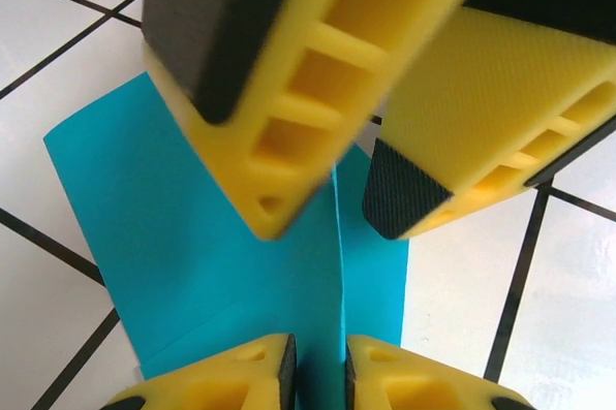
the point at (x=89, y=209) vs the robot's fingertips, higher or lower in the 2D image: higher
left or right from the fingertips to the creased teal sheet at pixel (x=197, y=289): left
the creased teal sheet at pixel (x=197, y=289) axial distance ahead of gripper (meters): 0.026
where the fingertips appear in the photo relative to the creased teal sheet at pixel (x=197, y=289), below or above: below
